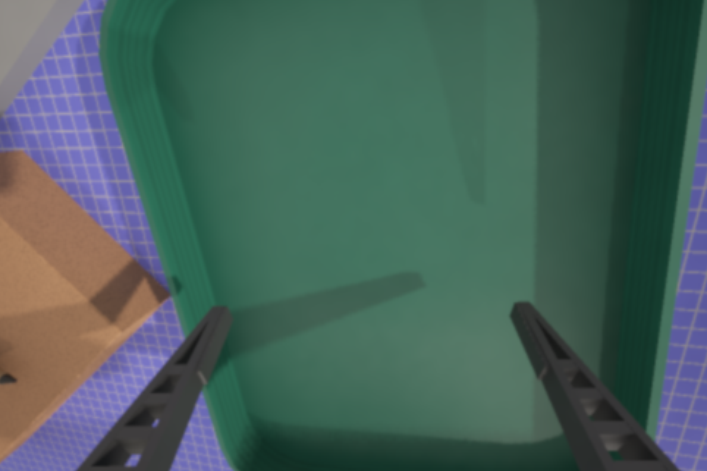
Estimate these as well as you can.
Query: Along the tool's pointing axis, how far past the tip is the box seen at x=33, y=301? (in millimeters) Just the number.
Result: 28
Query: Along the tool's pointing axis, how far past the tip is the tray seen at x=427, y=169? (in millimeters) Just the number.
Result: 44
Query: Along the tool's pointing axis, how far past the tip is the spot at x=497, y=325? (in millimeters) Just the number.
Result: 15
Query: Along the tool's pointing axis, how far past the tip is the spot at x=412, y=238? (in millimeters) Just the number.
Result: 35
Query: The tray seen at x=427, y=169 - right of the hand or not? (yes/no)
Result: Yes.
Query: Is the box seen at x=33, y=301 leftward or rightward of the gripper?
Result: left
